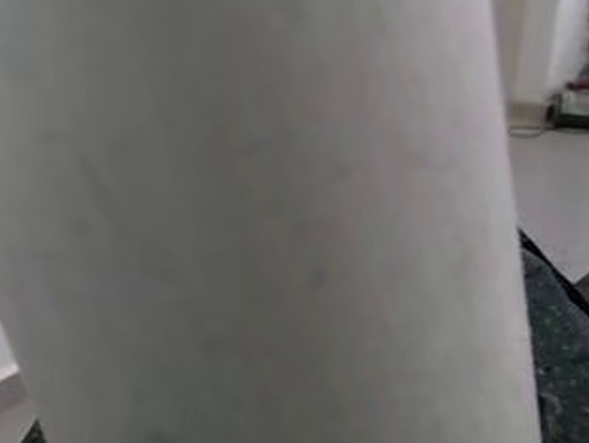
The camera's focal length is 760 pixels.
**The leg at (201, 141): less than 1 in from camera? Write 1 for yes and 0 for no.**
0

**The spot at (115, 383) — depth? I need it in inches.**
2.3 in

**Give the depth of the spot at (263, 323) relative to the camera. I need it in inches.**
2.2 in

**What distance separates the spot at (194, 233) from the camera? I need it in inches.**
2.1 in

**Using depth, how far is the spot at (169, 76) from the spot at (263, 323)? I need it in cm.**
1.9 cm

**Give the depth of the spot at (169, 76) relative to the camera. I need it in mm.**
50 mm

